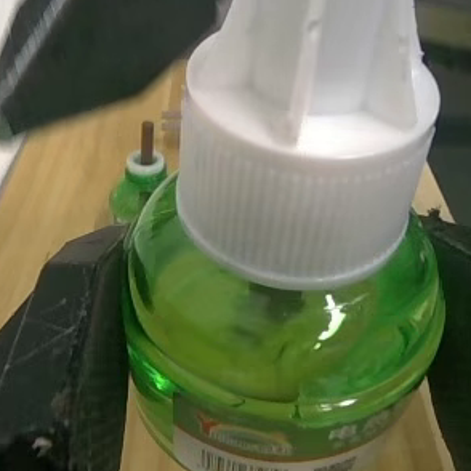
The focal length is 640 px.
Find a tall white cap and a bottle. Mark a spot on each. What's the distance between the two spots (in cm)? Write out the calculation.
Tall white cap: at (313, 100), depth ≈ 5.9 cm
Bottle: at (285, 300), depth ≈ 6.7 cm
Gap in the image plane ≈ 2.0 cm
Depth gap = 6.7 - 5.9 = 0.8 cm
Straight-line distance = sqrt(gap in the image plane^2 + depth gap^2) = sqrt(2.0^2 + 0.8^2) = 2.2 cm
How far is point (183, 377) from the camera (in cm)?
7.1
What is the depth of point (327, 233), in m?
0.061
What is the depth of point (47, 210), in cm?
39.5
